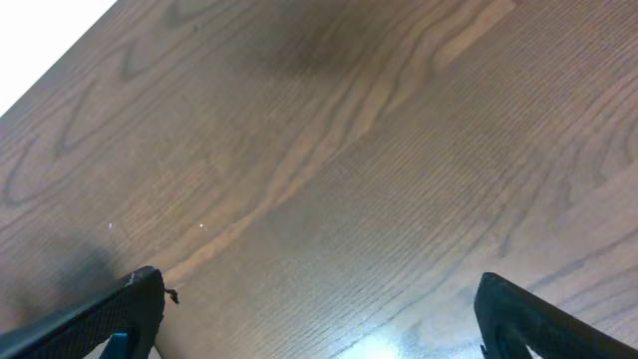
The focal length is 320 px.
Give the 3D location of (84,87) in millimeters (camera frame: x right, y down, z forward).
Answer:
(-307, -120, 424)

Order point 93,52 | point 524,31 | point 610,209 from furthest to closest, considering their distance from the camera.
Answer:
point 93,52 > point 524,31 > point 610,209

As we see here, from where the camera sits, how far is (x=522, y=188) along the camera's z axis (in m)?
0.306

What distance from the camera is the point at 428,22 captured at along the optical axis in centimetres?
33.8

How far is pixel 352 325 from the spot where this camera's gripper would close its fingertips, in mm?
265

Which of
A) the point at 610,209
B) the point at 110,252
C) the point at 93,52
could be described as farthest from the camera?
the point at 93,52

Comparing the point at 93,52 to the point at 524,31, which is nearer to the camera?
the point at 524,31

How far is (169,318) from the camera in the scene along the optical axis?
37.4cm

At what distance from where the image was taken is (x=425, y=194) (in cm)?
32.5

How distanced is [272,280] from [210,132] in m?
0.185

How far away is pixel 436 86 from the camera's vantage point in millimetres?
331

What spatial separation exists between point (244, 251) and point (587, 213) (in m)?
0.339

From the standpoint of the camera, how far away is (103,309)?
0.072 m

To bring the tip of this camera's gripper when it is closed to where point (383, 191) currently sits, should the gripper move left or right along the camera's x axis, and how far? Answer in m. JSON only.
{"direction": "right", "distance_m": 0.069}

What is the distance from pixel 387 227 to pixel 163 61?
1.101 ft

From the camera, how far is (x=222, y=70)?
38.3 centimetres

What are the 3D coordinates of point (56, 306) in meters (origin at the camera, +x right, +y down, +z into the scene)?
(-0.330, 0.163, 0.406)

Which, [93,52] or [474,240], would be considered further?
[93,52]

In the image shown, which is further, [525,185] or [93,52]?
[93,52]

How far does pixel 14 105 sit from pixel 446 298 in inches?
23.67

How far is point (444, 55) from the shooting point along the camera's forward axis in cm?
33.2

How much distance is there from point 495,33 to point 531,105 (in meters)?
0.081

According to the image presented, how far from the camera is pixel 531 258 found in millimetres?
300

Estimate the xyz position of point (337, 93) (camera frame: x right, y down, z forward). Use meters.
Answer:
(0.023, -0.092, 0.352)

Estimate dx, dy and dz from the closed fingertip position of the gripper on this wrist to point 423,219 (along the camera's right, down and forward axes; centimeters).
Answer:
(10.7, 0.7, 22.9)

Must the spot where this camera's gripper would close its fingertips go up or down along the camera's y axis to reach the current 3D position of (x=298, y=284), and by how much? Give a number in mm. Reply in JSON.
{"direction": "down", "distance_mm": 79}

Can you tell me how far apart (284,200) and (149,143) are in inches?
7.45
